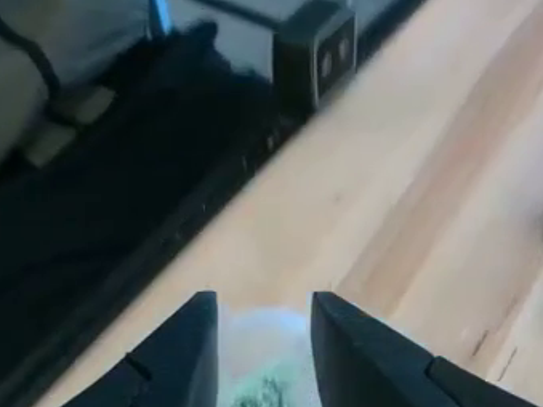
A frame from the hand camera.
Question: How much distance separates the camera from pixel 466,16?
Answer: Estimated at 37.0 cm.

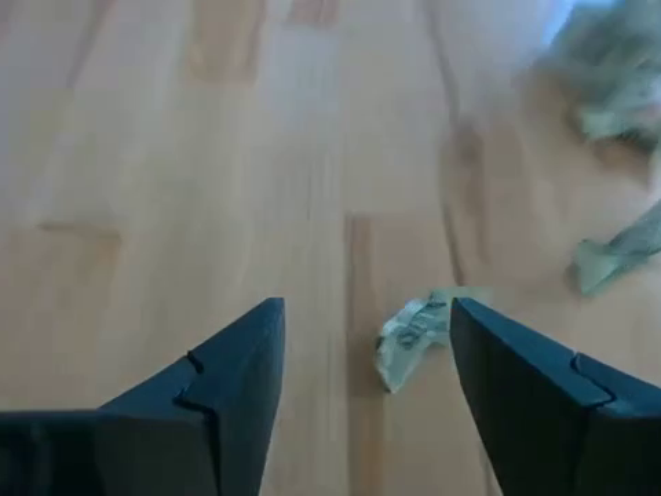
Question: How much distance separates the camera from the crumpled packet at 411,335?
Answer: Estimated at 15.8 cm.

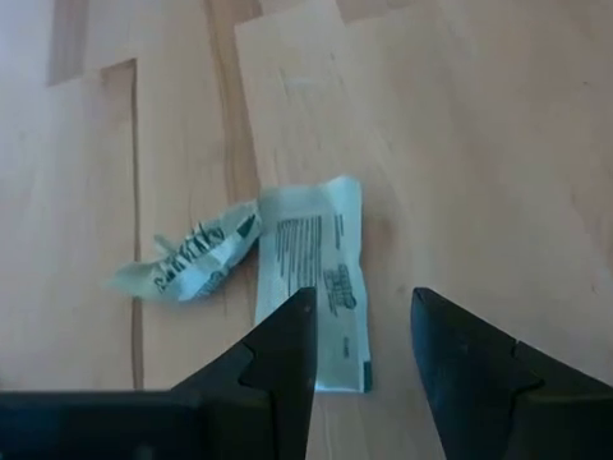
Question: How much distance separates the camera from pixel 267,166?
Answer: Estimated at 13.9 cm.

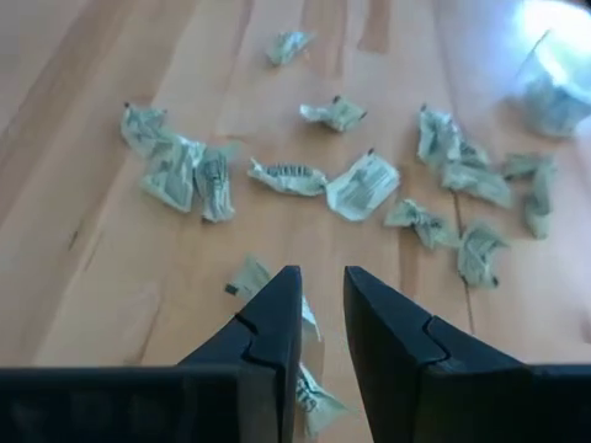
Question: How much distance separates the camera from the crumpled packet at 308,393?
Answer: Estimated at 18.9 cm.

